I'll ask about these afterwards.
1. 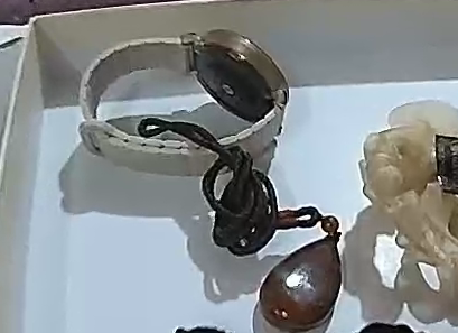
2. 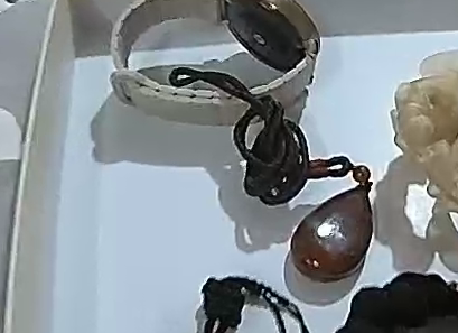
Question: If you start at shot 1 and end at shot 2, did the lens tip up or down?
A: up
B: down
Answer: B

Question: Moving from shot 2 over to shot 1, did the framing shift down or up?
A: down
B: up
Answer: B

